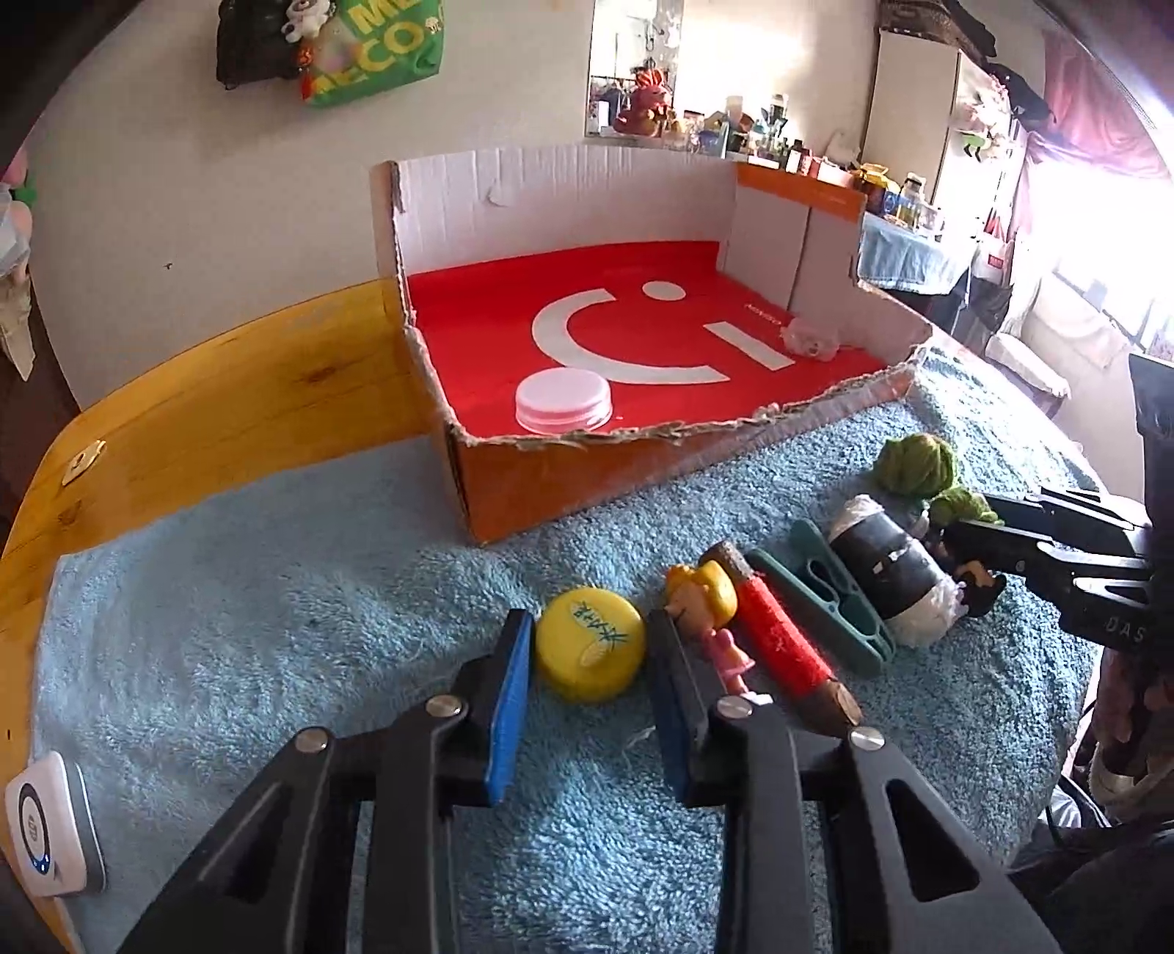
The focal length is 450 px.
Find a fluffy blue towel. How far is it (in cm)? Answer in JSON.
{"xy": [294, 624], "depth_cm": 11.9}
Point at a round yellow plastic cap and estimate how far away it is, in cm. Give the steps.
Position in the image: (589, 644)
Edge pixels: (591, 586), (591, 703)
Apparent size = 703 − 586 = 117 px
Actual size ≈ 3.1 cm
Distance from the camera = focal length × actual size / apparent size = 450 × 3.1 / 117 = 11.9 cm
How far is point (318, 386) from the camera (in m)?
0.21
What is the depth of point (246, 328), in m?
0.28
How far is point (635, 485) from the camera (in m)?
0.15
